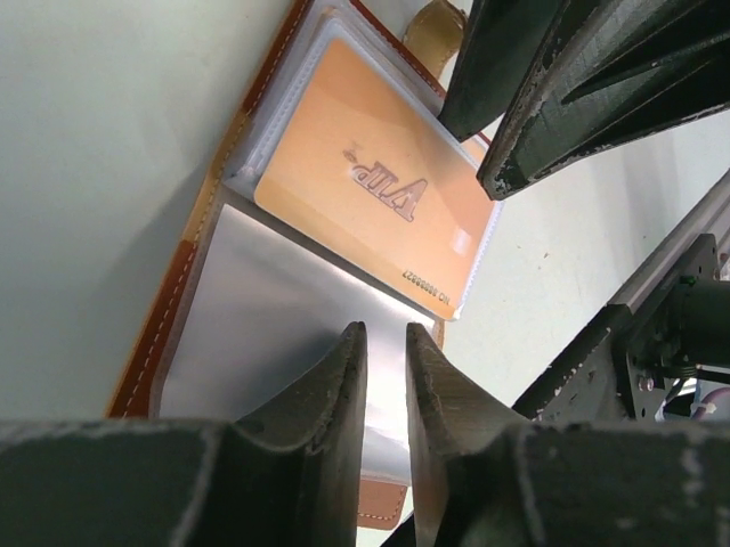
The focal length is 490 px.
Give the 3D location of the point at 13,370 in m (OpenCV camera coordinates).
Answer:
(-0.078, 0.022, 0.112)

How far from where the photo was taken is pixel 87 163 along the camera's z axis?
0.120m

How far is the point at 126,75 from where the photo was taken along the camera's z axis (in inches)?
4.92

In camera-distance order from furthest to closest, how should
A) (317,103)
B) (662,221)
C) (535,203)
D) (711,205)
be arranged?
(711,205) → (662,221) → (535,203) → (317,103)

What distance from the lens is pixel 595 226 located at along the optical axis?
0.942 ft

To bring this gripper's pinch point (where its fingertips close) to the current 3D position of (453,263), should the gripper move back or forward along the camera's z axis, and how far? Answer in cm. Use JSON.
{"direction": "forward", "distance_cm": 2.6}

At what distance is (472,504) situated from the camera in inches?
1.88

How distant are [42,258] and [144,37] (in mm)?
61

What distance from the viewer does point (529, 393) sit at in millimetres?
246

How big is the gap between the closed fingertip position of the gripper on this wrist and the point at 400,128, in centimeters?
6.5

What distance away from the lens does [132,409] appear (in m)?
0.123

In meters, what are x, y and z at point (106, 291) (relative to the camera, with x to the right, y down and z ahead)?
(-0.063, 0.004, 0.123)

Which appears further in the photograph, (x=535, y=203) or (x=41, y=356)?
(x=535, y=203)

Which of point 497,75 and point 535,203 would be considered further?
point 535,203

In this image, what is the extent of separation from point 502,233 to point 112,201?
0.537ft

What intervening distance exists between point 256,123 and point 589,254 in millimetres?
221

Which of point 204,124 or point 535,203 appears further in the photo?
point 535,203

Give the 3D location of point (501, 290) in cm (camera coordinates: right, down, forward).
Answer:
(6.4, 0.8, 22.7)

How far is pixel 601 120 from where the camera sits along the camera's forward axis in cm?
13.9

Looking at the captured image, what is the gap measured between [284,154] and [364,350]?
5.6 cm

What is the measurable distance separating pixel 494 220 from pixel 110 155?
5.10 inches

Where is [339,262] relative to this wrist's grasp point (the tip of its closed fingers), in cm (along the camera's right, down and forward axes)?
(-1.4, -2.2, 0.1)

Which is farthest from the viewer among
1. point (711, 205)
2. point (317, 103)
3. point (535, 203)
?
point (711, 205)

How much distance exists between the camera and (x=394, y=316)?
0.537 feet

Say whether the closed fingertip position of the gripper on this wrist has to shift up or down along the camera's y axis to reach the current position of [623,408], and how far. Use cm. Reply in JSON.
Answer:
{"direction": "down", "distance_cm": 7.0}

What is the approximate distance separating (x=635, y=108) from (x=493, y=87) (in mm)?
44

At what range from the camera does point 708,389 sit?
40.9 cm
